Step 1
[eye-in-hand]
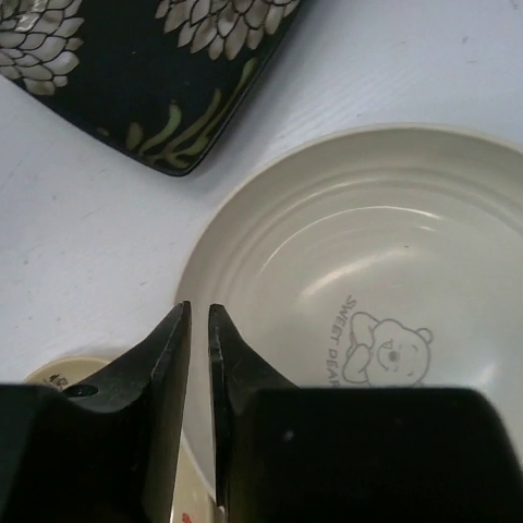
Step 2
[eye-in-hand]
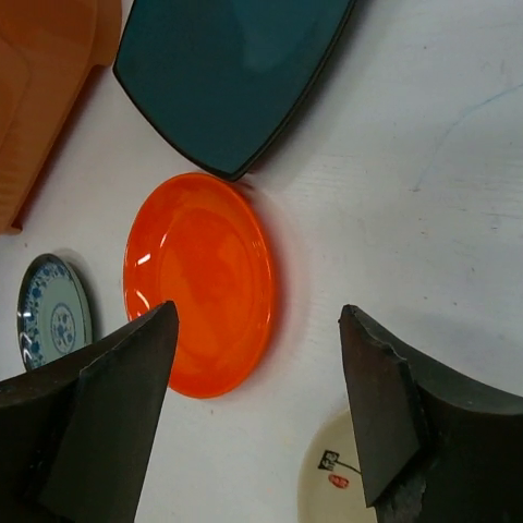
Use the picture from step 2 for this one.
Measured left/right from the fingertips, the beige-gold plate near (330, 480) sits 3.6 cm to the right.
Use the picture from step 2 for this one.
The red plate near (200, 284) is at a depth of 29.8 cm.
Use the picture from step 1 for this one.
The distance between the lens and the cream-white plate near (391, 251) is 19.7 cm.
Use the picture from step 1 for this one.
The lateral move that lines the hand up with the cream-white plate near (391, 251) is 8.7 cm to the right.
